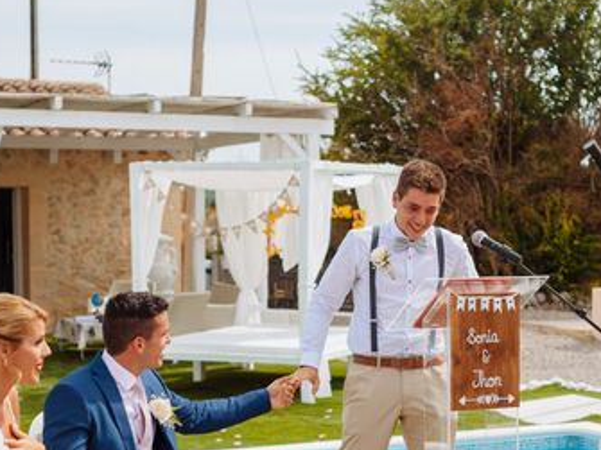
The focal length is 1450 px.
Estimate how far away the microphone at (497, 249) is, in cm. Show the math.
Edges: (471, 233), (522, 264)
Real size across the view ≈ 20.8 cm
Size in the image = sqrt((522 - 471)^2 + (264 - 233)^2) = 60 px
Distance = focal length * real size / size in the image = 1450 * 20.8 / 60 = 502.7 cm
